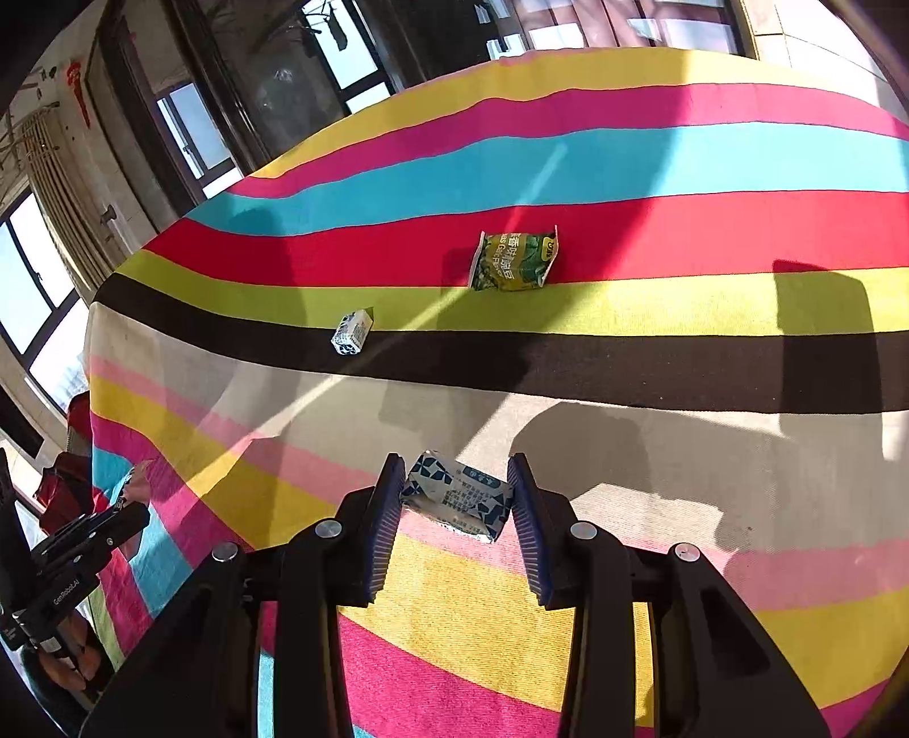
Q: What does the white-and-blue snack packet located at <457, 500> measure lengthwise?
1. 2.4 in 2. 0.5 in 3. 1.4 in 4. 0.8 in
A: 3
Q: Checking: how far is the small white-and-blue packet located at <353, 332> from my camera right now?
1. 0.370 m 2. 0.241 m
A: 2
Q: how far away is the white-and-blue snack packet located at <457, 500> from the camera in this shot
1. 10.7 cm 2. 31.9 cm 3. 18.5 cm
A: 1
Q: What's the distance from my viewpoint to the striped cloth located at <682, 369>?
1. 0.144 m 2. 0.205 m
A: 1
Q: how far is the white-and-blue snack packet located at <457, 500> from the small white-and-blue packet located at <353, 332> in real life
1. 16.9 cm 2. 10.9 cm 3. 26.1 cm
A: 1
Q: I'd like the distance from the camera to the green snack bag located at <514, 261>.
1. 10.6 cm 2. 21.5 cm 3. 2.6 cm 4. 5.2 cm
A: 2
